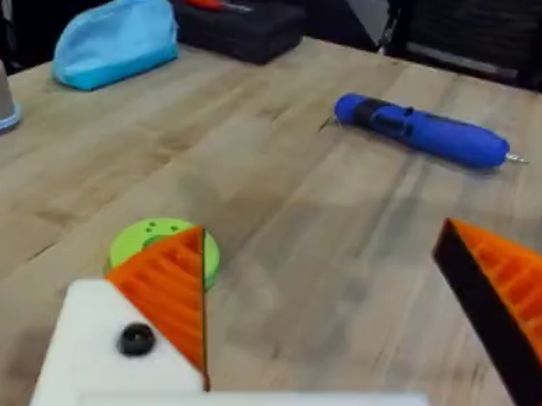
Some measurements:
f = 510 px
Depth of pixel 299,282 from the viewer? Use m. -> 0.425 meters
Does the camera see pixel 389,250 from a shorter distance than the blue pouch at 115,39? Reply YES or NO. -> YES
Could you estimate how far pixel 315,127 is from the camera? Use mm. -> 669 millimeters
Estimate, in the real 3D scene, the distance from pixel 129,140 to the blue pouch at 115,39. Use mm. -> 204 millimeters
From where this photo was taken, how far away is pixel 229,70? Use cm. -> 80.3 centimeters
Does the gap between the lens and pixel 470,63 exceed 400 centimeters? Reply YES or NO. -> NO
